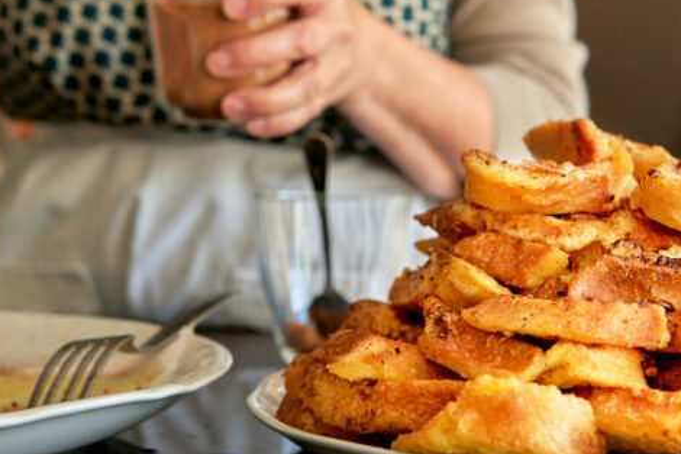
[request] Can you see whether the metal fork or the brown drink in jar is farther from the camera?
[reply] The brown drink in jar
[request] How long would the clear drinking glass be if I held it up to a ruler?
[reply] 101 mm
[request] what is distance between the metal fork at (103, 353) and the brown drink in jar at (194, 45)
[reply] 281 mm
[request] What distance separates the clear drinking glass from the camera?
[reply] 904 mm
